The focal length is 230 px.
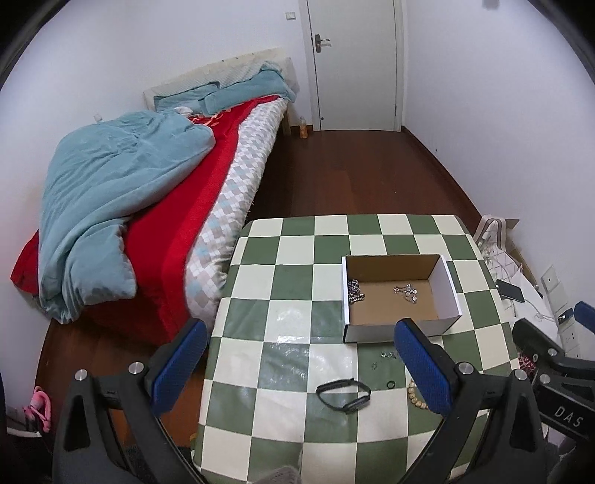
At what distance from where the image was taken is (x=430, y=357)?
7.1 centimetres

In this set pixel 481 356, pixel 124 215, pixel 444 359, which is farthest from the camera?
pixel 124 215

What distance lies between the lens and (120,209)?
1.481 ft

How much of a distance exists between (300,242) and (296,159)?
4.523ft

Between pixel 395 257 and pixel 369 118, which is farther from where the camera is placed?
pixel 369 118

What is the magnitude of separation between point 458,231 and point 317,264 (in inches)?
14.15

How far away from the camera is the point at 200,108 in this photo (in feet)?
4.960

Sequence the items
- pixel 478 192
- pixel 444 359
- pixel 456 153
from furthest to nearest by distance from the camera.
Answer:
1. pixel 456 153
2. pixel 478 192
3. pixel 444 359

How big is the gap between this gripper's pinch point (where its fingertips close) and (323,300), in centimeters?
26.3

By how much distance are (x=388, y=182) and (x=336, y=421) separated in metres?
1.409

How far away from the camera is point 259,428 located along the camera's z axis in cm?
25.0

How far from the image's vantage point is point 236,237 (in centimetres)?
56.6

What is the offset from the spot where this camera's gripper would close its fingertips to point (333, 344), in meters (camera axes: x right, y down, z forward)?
(0.053, 0.107, 0.201)

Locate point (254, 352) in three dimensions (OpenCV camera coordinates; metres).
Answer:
(-0.072, 0.158, 0.333)

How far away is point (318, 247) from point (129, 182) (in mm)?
561

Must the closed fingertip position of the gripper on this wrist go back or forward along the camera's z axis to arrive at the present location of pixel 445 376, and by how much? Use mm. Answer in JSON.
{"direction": "back", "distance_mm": 71}

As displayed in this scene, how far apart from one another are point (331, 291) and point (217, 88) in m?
2.109

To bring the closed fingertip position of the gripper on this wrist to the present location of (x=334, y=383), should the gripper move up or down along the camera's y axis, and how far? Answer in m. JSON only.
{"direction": "down", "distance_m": 0.152}

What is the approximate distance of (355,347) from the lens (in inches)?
12.74

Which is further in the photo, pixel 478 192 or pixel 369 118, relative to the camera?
pixel 369 118

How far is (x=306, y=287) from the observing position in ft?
1.329

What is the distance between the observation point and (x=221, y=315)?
0.382m

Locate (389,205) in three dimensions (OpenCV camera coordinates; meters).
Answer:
(0.508, -0.265, 1.206)

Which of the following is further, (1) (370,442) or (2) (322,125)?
(2) (322,125)

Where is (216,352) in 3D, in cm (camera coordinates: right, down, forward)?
(-13.7, 16.5, 33.5)

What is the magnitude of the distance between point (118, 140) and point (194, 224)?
70.0cm

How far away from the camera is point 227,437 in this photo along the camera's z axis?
23.9 centimetres
